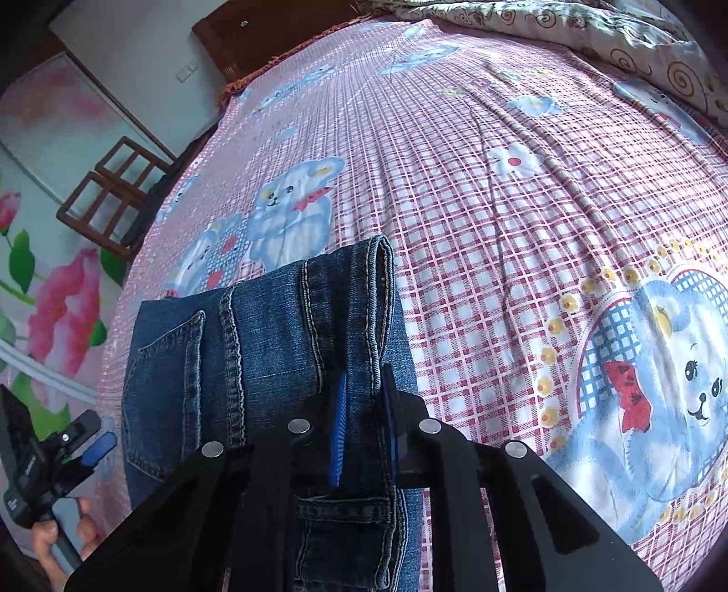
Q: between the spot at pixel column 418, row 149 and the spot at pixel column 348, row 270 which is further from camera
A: The spot at pixel column 418, row 149.
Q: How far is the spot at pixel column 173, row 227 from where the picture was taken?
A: Approximately 0.457 meters.
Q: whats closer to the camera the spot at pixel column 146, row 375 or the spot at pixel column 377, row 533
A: The spot at pixel column 377, row 533.
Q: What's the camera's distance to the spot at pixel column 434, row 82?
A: Approximately 0.292 meters.
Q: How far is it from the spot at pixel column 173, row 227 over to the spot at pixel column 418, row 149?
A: Approximately 0.493 meters.
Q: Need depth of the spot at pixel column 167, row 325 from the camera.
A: Approximately 0.188 meters.
